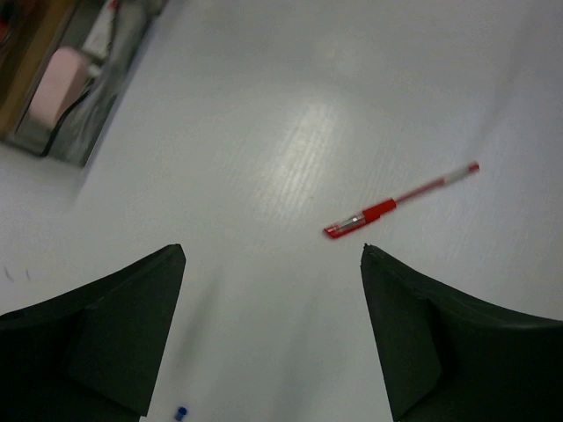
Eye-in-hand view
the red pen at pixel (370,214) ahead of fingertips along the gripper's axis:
0.108 m
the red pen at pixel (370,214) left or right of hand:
right
